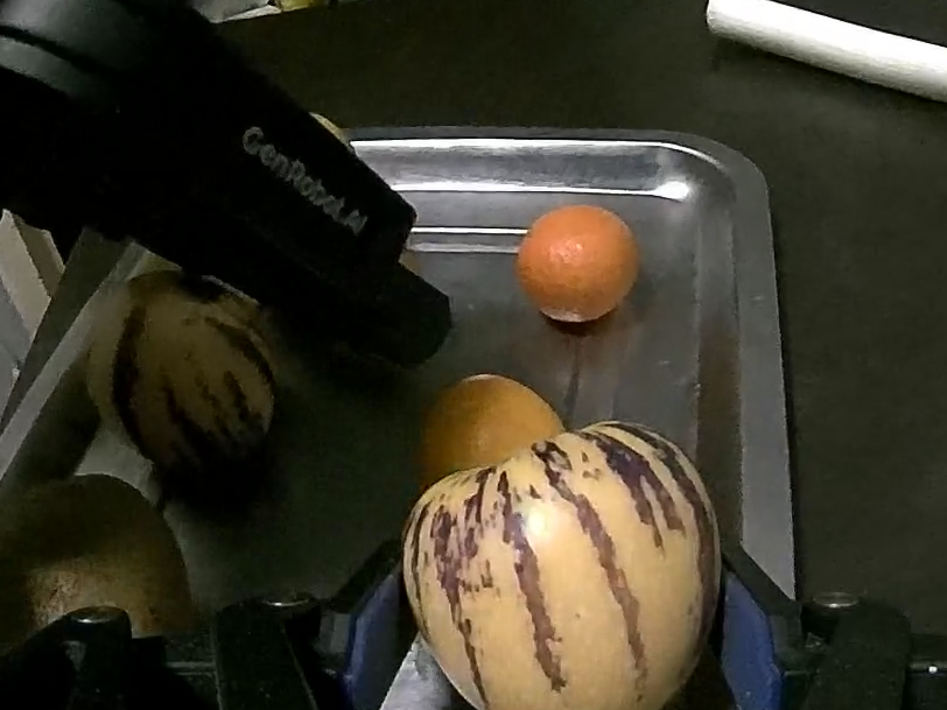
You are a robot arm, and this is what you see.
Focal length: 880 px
**Question:** Before grasping, the arm should get the brown fruit at pixel column 75, row 577 into the image centre. Should the camera yaw left or right?
(A) right
(B) left
**Answer:** B

**Question:** If columns are counted from the image's left edge, is the brown fruit at pixel column 75, row 577's column number minus the purple-striped pepino melon's negative or positive?
(A) negative
(B) positive
**Answer:** A

**Question:** Switching sharp focus from the brown fruit at pixel column 75, row 577 to the orange at pixel column 579, row 262, should the focus distance move nearer or farther?
(A) nearer
(B) farther
**Answer:** B

**Question:** Sharing only one half of the picture, left or right, which half would mostly show the tray at pixel column 751, row 274?
(A) left
(B) right
**Answer:** B

